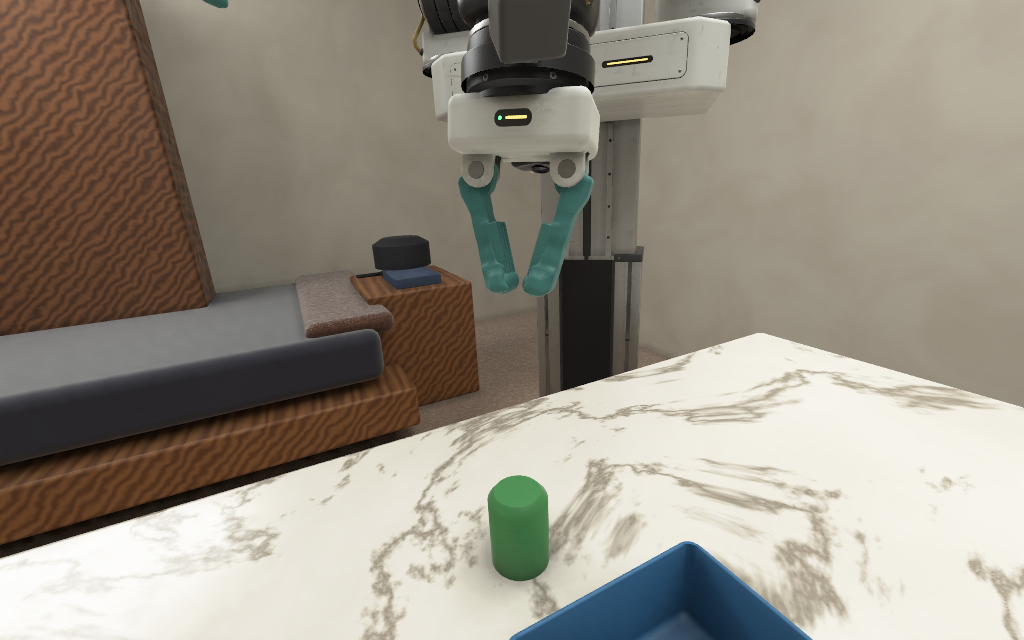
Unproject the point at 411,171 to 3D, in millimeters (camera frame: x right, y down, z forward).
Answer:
(-689, -1019, 2973)

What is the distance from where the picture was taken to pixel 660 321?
2632 mm

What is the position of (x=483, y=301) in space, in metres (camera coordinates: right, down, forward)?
(-0.228, -0.148, 3.475)

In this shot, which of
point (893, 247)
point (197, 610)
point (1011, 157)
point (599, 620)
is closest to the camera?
point (599, 620)

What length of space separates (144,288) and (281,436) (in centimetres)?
121.6

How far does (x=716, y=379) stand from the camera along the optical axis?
59.9 centimetres

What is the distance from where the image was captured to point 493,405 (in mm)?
2158

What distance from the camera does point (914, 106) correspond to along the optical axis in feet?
4.712

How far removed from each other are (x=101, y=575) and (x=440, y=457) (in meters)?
0.274

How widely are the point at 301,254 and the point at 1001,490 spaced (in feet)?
10.006

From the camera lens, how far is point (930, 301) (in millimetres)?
1489

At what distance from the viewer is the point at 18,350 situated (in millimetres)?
1718

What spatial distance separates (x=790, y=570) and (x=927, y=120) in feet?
5.915

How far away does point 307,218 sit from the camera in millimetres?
2752

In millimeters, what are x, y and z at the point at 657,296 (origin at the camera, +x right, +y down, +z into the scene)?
(878, -142, 2617)

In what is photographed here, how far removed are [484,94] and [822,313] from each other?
2.061 m

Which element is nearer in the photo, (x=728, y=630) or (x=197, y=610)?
(x=728, y=630)

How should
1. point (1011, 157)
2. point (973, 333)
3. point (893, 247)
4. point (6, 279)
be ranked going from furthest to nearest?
1. point (6, 279)
2. point (893, 247)
3. point (973, 333)
4. point (1011, 157)

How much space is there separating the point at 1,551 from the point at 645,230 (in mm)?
3015

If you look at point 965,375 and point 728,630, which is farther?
point 965,375

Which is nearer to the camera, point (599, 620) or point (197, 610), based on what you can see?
point (599, 620)

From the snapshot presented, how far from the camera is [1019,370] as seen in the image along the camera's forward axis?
4.367 ft

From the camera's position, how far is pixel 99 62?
6.078ft
